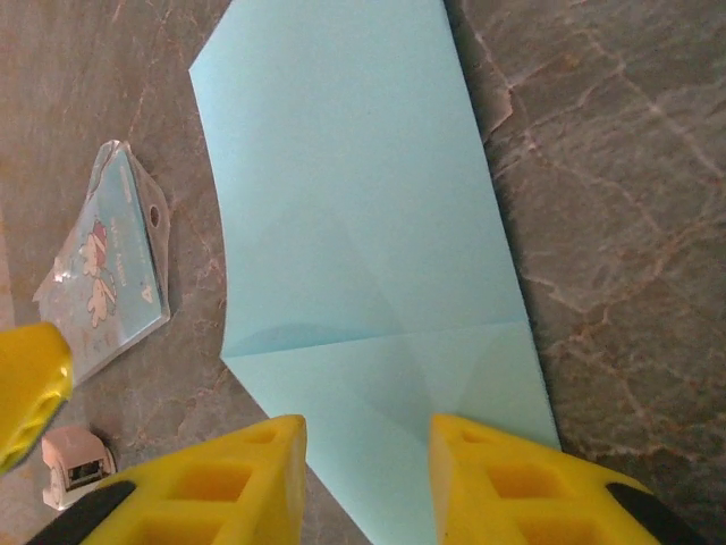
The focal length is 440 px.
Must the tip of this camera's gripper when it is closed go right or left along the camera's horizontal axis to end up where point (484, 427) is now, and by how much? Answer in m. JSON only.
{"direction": "right", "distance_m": 0.021}

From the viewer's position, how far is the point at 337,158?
11.0 centimetres

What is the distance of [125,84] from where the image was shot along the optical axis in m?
0.20

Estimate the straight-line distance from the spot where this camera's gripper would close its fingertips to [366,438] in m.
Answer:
0.02

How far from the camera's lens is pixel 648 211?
0.219 feet

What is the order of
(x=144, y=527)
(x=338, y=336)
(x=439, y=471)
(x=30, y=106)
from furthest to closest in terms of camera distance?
(x=30, y=106) > (x=338, y=336) > (x=439, y=471) > (x=144, y=527)

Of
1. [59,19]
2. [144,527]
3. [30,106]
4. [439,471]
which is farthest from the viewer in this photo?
[30,106]

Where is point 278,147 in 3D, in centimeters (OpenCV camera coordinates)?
(-2.5, -3.5, 12.6)

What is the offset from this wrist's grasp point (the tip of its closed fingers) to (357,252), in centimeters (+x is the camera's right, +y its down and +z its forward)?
(-0.3, -3.9, 1.3)

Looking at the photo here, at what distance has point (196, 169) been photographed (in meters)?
0.16

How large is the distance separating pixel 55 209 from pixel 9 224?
178mm

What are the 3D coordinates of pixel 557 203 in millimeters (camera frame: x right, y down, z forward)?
(33, -11, 76)

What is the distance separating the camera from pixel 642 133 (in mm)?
67

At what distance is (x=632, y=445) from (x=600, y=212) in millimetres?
38

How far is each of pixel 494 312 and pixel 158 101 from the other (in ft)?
0.54

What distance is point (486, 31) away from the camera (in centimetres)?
8.2

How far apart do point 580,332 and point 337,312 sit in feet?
0.19

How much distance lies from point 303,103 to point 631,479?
0.11 m

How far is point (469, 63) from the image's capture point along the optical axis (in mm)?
85

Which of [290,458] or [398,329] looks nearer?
[290,458]

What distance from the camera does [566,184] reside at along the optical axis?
0.07m

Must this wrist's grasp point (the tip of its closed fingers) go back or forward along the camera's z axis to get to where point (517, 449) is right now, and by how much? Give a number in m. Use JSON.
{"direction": "back", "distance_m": 0.019}

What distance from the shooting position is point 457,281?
0.292 feet

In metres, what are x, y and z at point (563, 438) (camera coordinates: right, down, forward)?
(0.035, 0.030, 0.078)

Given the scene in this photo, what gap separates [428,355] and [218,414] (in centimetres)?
10.5

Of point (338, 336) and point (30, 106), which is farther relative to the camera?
point (30, 106)

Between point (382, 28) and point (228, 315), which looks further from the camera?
point (228, 315)
